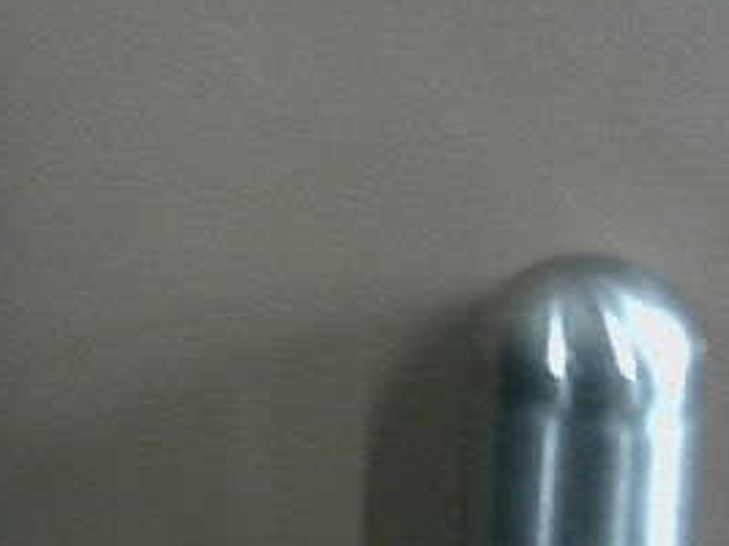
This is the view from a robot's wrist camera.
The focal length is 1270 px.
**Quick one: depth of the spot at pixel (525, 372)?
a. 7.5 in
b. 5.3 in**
b

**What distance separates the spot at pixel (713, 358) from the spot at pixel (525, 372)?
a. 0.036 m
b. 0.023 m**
b

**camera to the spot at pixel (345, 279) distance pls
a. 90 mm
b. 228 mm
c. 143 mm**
c

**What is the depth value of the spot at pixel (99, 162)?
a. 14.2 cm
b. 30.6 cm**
a

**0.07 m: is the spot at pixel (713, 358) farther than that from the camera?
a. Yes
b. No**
a

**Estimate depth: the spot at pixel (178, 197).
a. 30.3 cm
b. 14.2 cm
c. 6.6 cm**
b

